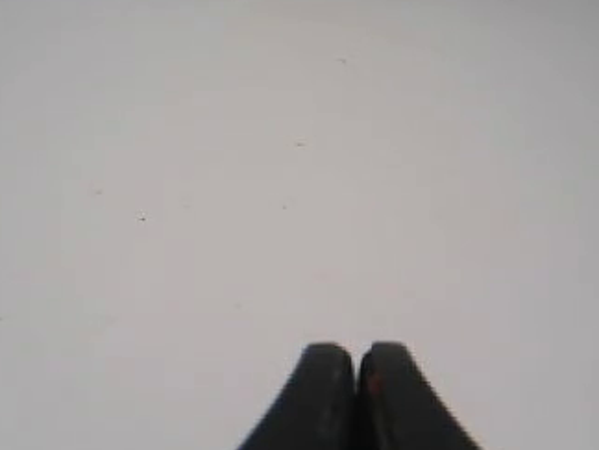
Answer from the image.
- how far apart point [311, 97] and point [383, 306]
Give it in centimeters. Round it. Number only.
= 20
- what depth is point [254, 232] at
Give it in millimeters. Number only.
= 445
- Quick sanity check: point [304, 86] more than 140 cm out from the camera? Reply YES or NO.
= NO
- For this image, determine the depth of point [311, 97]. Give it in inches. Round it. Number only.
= 22
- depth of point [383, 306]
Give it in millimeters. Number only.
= 398
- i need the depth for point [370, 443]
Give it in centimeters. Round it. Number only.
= 9
